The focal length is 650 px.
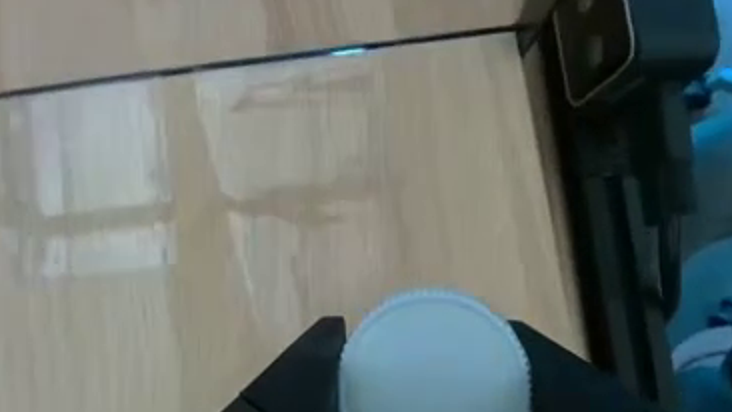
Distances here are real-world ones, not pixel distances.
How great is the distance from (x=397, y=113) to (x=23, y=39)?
148mm

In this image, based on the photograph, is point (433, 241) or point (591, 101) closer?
point (433, 241)

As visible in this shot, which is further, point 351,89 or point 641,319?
point 641,319

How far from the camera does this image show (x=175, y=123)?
183 mm

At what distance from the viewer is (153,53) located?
0.24 m

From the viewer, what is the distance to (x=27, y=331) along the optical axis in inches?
6.67

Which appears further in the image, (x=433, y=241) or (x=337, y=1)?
(x=337, y=1)

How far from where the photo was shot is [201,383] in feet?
0.55

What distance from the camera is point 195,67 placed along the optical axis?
23.8 cm

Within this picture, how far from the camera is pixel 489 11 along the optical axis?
0.809 feet

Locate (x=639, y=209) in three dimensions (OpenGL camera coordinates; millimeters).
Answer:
(92, -1, -217)

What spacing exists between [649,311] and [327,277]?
0.363ft

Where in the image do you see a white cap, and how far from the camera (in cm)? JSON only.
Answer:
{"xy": [433, 389], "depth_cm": 8.6}

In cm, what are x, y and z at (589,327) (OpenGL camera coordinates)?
(7.4, -4.0, -21.2)

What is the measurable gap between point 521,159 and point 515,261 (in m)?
0.03

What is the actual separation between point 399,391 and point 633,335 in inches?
5.89

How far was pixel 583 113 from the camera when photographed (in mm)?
218

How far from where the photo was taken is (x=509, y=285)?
174 millimetres
